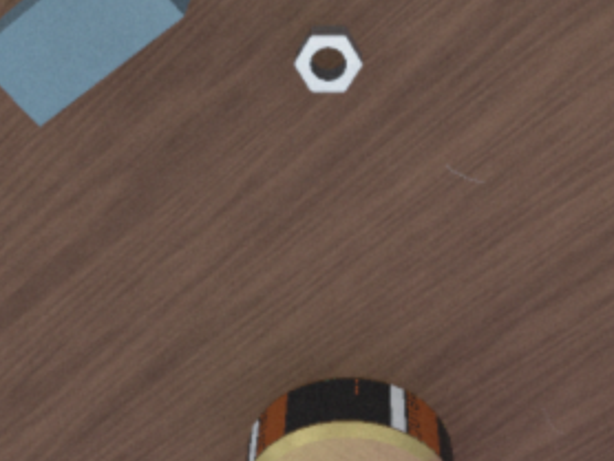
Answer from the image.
- Tell me the depth offset from the nut at (327, 76) to pixel (208, 448).
- Around 3.8 inches
- Would you say pixel (581, 265) is behind the block at (87, 18), depth-wise, from the camera's view?
- Yes
- closer one? pixel (517, 197) / pixel (96, 435)
- Pixel (517, 197)
- I want to know how far the nut at (327, 76) is from the block at (87, 18).
- Around 3.3 inches
- How far back from the lens is pixel (442, 380)?
- Around 17.6 inches
- Does the gap between the lens and pixel (299, 356) exceed 8 inches?
- Yes
- Pixel (299, 356) and pixel (581, 265): distance?
- Around 4.5 inches
